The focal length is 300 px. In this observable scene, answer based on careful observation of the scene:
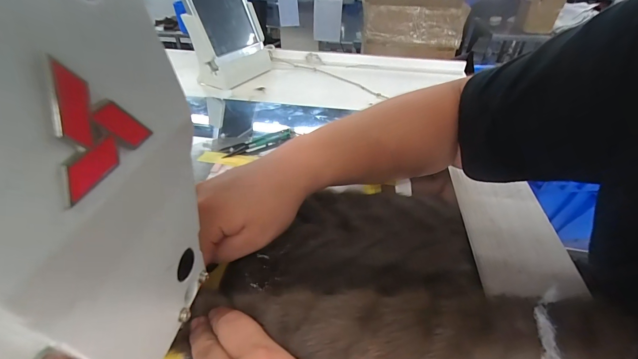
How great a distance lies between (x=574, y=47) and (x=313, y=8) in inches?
81.69

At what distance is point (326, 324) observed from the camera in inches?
7.70

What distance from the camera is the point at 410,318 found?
199mm

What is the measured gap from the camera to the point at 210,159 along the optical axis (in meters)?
0.414

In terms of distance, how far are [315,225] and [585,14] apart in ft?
7.482

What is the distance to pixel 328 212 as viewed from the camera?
12.76 inches

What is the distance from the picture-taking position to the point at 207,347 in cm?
19.3

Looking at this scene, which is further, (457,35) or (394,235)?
(457,35)

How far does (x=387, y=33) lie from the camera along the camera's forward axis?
175.9 cm

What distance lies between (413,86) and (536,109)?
1.457 feet

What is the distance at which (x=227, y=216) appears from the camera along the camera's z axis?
0.747 ft

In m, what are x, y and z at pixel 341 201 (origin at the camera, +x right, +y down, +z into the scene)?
(0.025, 0.025, 0.340)

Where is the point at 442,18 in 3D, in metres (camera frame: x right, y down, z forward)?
(0.698, -0.908, 1.683)

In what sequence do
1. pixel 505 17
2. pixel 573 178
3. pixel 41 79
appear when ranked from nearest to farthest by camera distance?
pixel 41 79 → pixel 573 178 → pixel 505 17

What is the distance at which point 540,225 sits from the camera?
35.5 centimetres

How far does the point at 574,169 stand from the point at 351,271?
24.6 cm

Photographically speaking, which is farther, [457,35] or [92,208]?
[457,35]

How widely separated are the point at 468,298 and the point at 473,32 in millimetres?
2667

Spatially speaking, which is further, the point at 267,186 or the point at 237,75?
the point at 237,75

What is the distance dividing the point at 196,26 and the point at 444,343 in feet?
2.048

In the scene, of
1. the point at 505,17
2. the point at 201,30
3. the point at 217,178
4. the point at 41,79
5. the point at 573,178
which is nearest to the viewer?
the point at 41,79

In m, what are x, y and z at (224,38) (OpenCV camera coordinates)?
(-0.193, -0.286, 0.606)

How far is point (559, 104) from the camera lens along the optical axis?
0.918 feet
